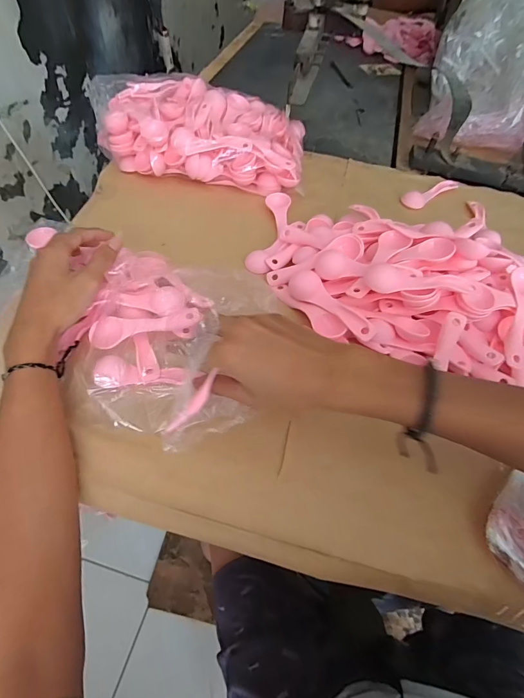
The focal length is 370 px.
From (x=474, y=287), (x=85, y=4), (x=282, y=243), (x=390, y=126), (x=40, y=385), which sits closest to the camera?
(x=40, y=385)

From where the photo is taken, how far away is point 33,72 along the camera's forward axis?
3.019 ft

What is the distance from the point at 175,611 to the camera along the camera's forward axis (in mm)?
973

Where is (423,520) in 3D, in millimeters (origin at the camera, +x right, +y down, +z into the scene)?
(138, 146, 315)

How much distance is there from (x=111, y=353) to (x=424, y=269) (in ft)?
1.148

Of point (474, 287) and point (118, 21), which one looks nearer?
point (474, 287)

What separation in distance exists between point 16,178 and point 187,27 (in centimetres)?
113.0

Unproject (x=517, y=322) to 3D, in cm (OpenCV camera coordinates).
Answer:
(26.6, -2.7, 38.5)

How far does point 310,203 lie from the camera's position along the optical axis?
583mm

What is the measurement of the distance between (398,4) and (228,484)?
5.970 feet

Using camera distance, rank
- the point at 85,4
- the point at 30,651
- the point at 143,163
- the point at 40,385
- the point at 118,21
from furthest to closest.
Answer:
the point at 118,21 > the point at 85,4 > the point at 143,163 > the point at 40,385 > the point at 30,651

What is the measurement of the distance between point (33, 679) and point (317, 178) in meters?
0.653

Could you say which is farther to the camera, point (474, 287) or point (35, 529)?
point (474, 287)

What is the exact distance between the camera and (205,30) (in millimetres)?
1702

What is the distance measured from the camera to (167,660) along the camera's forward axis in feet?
3.042

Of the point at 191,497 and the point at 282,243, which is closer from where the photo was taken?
the point at 191,497

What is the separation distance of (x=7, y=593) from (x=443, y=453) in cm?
34.3

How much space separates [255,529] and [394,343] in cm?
22.6

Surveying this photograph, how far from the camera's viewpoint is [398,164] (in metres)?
0.654

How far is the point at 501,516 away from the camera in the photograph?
0.295 meters

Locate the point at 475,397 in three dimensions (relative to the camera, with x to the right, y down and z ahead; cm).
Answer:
(14.8, 3.4, 25.7)

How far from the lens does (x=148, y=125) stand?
0.521 metres

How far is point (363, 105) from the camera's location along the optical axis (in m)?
0.783
